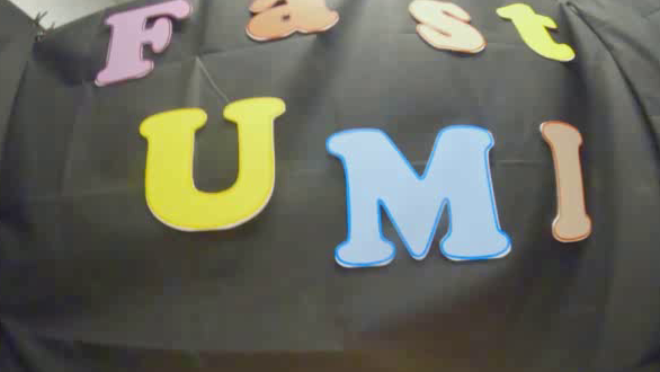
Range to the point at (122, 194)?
77 centimeters
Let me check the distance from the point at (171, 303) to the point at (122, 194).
33 centimeters
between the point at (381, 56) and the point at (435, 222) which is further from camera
the point at (381, 56)
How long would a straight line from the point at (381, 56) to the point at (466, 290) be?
68 centimeters
